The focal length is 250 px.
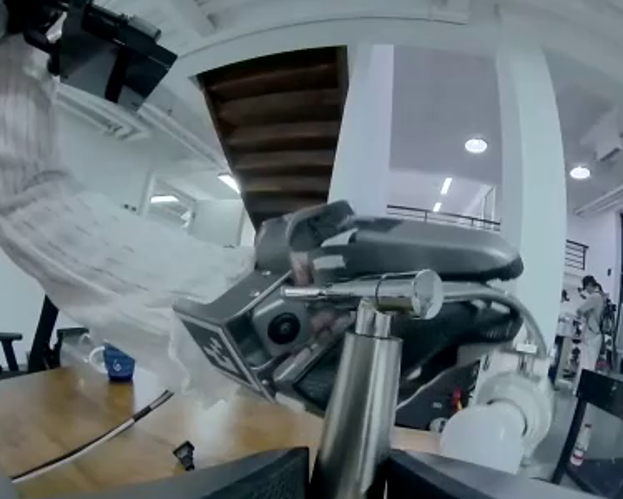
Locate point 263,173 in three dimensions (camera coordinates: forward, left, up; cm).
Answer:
(258.7, 48.1, 75.9)

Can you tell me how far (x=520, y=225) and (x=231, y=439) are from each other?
1.144 metres

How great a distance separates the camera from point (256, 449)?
1.025ft

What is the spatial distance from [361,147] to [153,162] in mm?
2714

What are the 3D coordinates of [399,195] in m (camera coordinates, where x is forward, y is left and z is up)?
(5.699, -1.979, 1.306)

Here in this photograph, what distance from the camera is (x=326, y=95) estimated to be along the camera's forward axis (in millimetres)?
1914

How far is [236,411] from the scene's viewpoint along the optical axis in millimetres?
441

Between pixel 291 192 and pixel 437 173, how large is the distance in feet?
14.794

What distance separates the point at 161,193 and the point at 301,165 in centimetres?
215.3

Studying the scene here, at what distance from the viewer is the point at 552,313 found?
678mm

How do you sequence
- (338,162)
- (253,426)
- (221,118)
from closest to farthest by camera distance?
(253,426)
(338,162)
(221,118)

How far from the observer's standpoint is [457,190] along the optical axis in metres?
5.375

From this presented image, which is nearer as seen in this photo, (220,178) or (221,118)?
(221,118)

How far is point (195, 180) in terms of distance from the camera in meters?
3.641

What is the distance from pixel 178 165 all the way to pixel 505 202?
3.619 meters

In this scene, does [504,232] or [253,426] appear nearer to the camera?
[253,426]

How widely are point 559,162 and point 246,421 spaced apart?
4.690 ft

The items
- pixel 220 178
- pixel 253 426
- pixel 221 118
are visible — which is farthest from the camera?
pixel 220 178

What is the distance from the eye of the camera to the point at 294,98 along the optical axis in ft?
6.531

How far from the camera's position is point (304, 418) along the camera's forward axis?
0.434 metres

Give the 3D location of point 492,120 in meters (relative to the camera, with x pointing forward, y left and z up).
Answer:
(3.802, -3.051, 2.502)

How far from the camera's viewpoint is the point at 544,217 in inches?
30.28
